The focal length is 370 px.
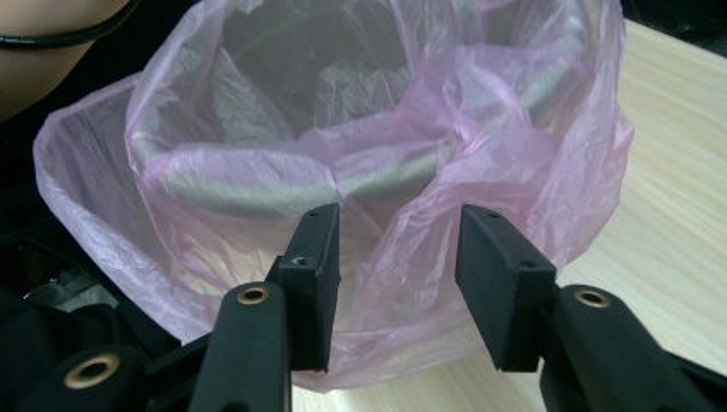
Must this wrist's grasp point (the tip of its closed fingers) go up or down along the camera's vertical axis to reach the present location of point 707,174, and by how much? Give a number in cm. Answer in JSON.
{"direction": "up", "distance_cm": 3.3}

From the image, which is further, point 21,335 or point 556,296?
point 21,335

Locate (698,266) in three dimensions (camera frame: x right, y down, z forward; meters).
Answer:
(0.242, 0.044, 0.267)

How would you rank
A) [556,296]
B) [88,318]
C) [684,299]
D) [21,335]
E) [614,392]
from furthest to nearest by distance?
[88,318], [21,335], [684,299], [556,296], [614,392]

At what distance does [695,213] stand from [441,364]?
0.764 ft

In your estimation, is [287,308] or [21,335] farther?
[21,335]

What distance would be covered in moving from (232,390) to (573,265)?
11.89 inches

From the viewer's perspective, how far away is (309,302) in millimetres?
72

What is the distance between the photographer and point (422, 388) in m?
0.261

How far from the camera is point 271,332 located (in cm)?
5.8

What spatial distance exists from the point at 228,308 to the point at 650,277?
0.313 meters

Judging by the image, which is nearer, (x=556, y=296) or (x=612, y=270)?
(x=556, y=296)

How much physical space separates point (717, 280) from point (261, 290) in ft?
1.083

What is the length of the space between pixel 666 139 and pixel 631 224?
103 millimetres

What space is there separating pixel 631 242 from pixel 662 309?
0.177ft

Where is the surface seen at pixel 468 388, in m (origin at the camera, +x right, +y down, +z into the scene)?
(0.073, 0.125, 0.254)

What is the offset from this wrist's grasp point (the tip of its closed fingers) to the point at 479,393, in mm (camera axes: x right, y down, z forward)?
(70, 121, 139)

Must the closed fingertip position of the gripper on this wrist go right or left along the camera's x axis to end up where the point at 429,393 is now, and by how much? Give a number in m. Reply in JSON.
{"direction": "right", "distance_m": 0.037}

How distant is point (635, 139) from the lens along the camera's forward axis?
1.131 ft

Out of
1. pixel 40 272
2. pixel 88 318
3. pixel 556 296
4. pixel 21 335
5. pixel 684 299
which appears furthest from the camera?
pixel 40 272

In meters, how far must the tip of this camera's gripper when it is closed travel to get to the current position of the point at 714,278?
0.284

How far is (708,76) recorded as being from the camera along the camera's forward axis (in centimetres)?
37.2

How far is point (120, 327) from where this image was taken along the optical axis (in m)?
0.430

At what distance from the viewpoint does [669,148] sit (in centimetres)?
33.2

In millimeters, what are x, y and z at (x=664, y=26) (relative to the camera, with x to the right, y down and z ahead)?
(1139, -677, 1400)

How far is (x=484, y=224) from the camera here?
8.5cm

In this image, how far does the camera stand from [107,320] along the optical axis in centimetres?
43.5
